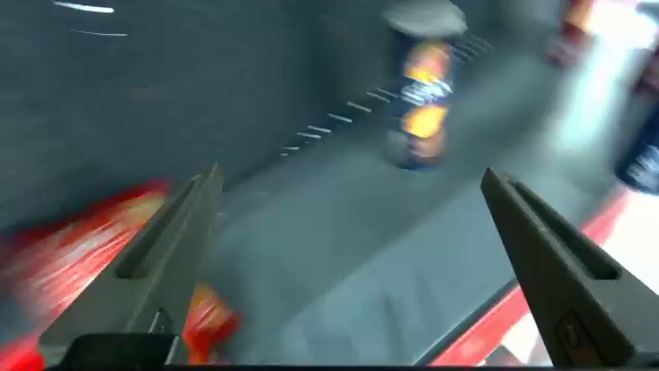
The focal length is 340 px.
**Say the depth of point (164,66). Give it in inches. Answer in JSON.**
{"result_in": 12.7}

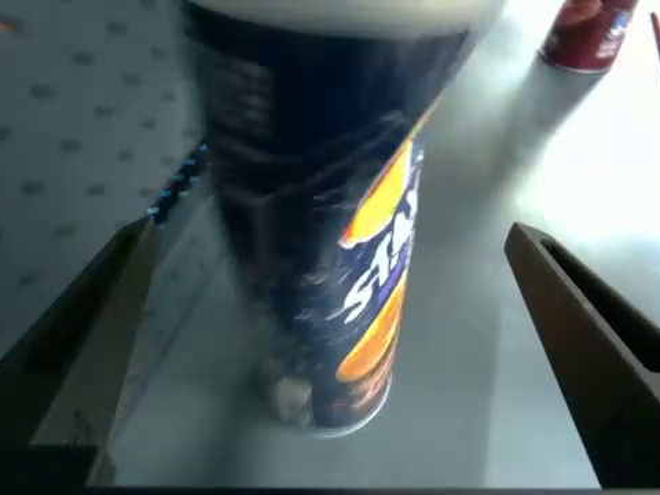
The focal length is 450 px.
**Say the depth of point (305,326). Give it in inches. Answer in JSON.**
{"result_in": 4.9}

